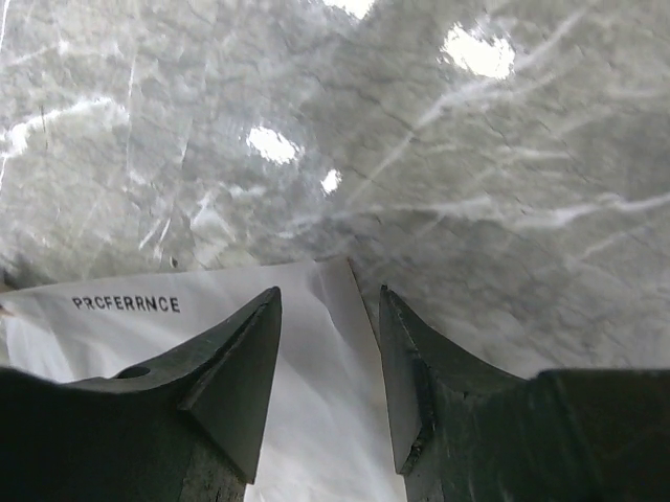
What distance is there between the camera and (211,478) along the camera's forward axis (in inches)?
3.07

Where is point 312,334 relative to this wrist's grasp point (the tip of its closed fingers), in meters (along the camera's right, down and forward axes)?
(-0.007, 0.017, 0.022)

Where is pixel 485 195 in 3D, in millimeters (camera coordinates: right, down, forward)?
(44, -17, 126)

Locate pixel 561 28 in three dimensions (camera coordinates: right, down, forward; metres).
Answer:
(0.057, -0.058, 0.106)

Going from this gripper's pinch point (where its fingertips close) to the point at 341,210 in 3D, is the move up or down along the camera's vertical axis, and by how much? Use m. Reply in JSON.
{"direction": "up", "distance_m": 0.032}

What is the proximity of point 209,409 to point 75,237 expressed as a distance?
200 mm

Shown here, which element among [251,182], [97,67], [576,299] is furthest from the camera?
[97,67]

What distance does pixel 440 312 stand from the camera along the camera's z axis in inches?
5.64

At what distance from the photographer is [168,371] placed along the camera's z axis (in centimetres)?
7.6

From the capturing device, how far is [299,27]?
13.8 centimetres

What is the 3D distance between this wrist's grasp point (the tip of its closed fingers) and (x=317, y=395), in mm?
55

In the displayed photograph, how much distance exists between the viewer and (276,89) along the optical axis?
147 millimetres

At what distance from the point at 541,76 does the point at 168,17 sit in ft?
0.457

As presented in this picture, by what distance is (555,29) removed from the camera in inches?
4.21

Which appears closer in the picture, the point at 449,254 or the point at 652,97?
the point at 652,97

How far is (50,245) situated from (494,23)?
0.257 m

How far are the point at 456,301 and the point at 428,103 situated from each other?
0.215 feet

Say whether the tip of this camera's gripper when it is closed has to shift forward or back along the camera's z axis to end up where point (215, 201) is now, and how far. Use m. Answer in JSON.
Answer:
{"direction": "forward", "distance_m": 0.026}

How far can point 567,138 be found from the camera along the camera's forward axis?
11.2cm

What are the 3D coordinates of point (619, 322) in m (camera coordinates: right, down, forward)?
(0.081, 0.022, 0.119)

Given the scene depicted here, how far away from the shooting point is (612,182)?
0.111 meters

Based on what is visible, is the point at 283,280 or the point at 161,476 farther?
the point at 283,280

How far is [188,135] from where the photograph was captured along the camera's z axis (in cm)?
17.1

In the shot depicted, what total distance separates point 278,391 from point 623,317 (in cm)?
13.9

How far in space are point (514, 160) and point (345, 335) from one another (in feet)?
0.292

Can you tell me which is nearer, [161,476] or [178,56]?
[161,476]

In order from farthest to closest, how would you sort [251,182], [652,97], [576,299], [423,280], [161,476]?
[251,182]
[423,280]
[576,299]
[652,97]
[161,476]
